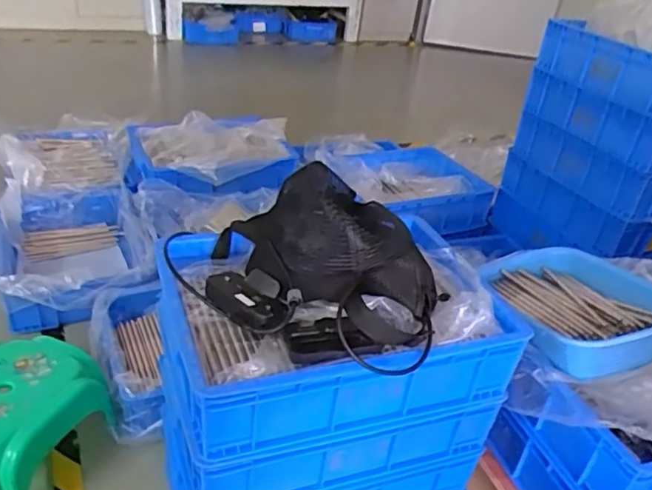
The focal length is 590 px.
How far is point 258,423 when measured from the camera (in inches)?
24.11

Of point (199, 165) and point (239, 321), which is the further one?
point (199, 165)

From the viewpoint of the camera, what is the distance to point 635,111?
3.793ft

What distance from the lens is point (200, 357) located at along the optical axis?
60.7cm

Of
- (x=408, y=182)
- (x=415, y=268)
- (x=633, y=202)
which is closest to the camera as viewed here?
(x=415, y=268)

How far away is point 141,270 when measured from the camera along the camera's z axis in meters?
1.139

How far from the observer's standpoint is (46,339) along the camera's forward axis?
926 millimetres

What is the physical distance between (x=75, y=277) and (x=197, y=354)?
2.012 ft

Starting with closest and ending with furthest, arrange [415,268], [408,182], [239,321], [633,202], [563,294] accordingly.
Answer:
[239,321], [415,268], [563,294], [633,202], [408,182]

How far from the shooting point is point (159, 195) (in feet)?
4.316

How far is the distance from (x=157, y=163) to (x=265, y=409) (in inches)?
35.47

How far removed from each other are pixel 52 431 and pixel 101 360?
17.4cm

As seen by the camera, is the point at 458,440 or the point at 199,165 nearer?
the point at 458,440

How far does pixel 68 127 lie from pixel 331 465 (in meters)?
1.354

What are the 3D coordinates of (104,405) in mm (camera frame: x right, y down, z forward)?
(-346, 251, 893)

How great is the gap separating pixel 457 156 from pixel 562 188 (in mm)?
482

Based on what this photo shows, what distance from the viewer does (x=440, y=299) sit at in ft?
2.334

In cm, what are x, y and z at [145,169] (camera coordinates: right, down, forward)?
(-42.7, -17.7, 138.2)

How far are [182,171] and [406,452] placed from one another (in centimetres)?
88.5

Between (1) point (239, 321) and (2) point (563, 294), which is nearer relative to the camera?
(1) point (239, 321)

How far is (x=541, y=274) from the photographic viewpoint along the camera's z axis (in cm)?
95.5

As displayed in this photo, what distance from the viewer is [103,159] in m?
1.526

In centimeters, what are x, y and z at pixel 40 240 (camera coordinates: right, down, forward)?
(-66.5, -0.8, 134.9)
